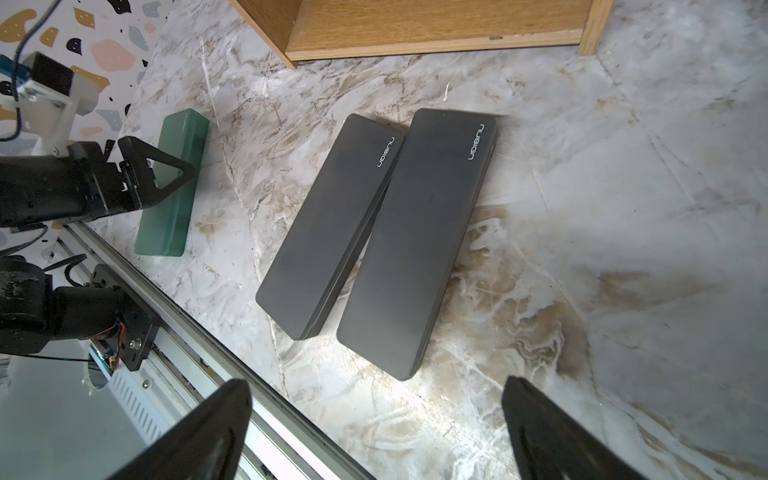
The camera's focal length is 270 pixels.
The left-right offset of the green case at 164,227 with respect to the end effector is 28.3 centimeters to the left.
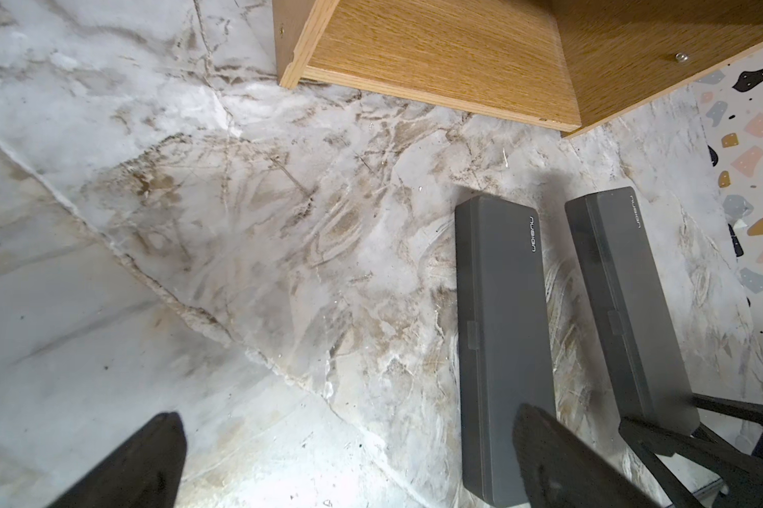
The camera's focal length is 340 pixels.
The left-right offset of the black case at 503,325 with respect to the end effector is 11.0 centimeters to the right.
